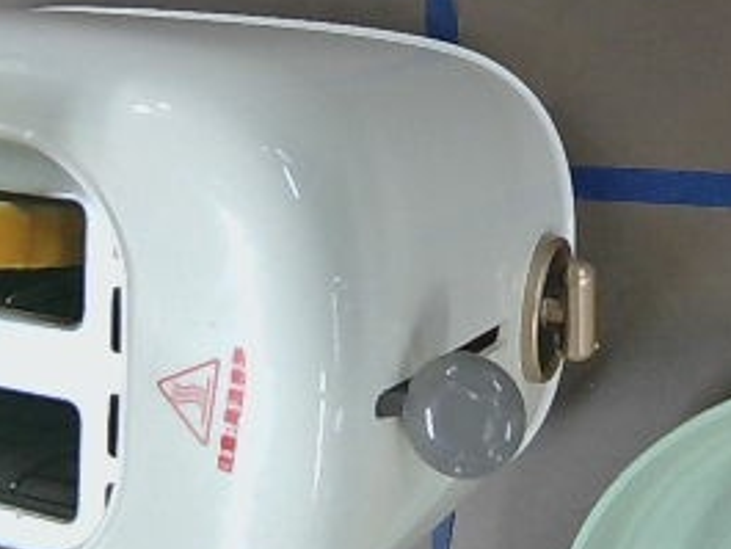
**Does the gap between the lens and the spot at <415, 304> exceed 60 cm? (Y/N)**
N

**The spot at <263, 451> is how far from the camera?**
approximately 23.9 cm

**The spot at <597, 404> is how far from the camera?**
approximately 38.9 cm

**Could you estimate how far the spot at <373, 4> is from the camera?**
approximately 38.7 cm

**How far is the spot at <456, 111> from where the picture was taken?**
approximately 30.5 cm

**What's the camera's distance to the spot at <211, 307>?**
approximately 23.8 cm

